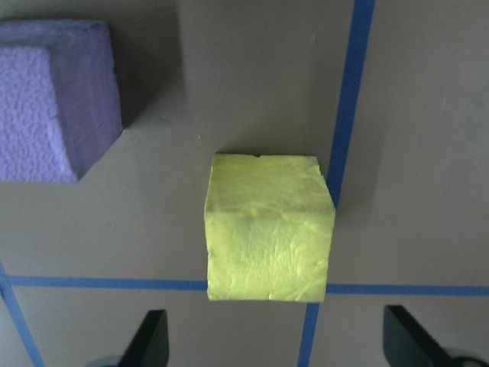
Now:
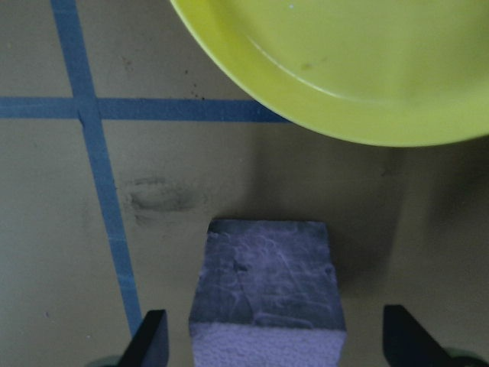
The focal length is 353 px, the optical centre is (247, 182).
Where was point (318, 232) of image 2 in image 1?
[90, 25]
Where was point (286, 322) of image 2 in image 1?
out of view
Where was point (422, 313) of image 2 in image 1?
[234, 144]
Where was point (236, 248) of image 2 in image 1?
out of view
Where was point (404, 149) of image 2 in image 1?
out of view
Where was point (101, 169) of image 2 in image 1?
out of view
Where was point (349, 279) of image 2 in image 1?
[149, 100]
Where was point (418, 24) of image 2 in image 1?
out of view
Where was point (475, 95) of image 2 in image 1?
out of view
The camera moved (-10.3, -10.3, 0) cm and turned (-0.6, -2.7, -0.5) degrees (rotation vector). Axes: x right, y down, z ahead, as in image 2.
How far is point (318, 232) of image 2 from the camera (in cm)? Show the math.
Match in image 1: (90, 25)
Lens distortion: small
With the camera's turn undone = (90, 25) rotated by (0.6, 2.7, 0.5) degrees = (110, 22)
Disparity in y = 22 - 232 = -210 px
Pixels from centre = 22 - 182 = -160 px
Depth = (focal length × move down - pixels from centre × move ahead) / disparity = (353 × (-10.3) - (-160) × 0) / (-210) = (-3635.9 - 0) / (-210) = -3635.9 / (-210) = 17.3 cm
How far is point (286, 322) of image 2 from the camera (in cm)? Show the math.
Match in image 1: out of view, so can't triangulate
Depth by eye ≈ 13.1 cm
